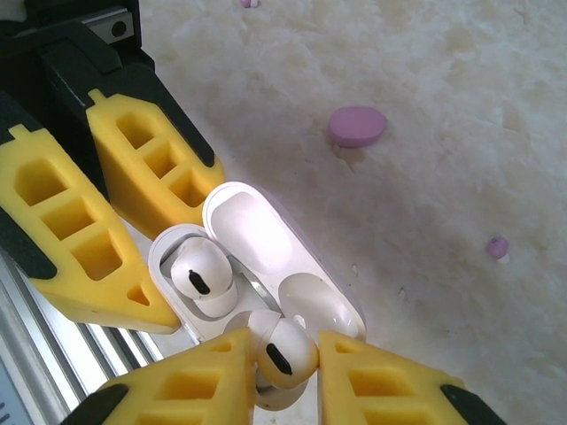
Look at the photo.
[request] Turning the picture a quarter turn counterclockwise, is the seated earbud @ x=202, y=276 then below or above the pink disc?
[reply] below
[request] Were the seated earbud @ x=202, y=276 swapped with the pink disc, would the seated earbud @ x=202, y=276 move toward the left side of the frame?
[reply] no
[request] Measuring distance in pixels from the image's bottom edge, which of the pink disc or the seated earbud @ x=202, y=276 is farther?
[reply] the pink disc
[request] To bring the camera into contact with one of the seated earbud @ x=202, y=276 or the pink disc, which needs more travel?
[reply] the pink disc
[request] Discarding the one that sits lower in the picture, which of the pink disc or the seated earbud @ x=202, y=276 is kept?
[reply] the pink disc
